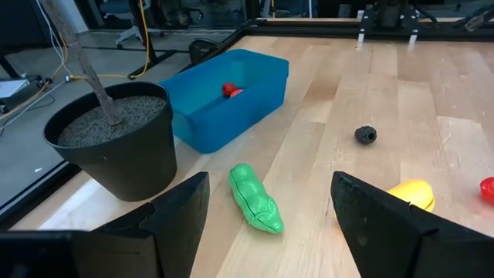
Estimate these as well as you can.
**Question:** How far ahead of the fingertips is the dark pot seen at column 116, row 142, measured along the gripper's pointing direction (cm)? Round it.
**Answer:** about 10 centimetres

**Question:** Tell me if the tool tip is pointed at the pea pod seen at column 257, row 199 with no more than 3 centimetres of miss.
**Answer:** no

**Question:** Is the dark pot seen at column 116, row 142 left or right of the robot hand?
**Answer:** left

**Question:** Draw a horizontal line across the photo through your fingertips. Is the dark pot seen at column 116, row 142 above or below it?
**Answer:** above

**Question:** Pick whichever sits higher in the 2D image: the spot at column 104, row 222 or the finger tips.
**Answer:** the finger tips

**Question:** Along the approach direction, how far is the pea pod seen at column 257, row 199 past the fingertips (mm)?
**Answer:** about 104 millimetres

